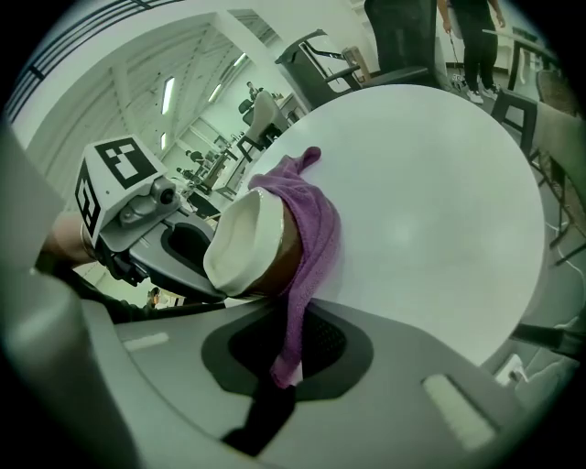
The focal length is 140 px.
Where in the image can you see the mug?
(245, 245)

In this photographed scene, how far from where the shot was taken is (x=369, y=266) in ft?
0.356

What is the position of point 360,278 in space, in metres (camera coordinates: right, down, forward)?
(0.059, 0.042, 0.110)

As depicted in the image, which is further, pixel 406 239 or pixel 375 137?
pixel 375 137

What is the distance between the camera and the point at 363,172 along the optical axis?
148 mm

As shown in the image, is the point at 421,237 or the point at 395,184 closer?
the point at 421,237

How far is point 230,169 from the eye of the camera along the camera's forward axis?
139.8 centimetres

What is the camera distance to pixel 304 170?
8.60 inches

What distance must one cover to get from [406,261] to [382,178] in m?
0.091

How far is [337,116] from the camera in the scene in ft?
0.761

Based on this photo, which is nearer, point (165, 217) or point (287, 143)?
point (165, 217)

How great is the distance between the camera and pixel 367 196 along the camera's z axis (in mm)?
134

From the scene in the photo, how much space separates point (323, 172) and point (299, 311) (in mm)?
179

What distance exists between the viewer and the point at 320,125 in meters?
0.257

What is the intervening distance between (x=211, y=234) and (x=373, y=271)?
0.621 ft

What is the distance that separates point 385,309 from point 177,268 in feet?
0.590

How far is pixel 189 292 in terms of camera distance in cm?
10.4

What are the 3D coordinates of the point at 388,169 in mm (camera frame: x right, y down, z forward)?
(106, -69, 128)
